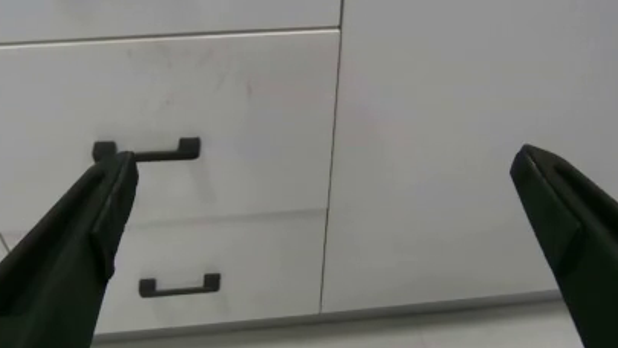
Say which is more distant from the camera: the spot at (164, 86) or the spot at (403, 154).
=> the spot at (403, 154)
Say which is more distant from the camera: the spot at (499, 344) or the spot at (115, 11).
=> the spot at (499, 344)
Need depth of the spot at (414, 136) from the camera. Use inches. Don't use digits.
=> twenty-one inches
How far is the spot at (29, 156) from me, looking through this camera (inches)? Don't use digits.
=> nineteen inches
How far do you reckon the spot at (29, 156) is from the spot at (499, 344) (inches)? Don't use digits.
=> twenty-eight inches
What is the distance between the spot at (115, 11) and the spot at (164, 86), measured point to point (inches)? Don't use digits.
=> three inches
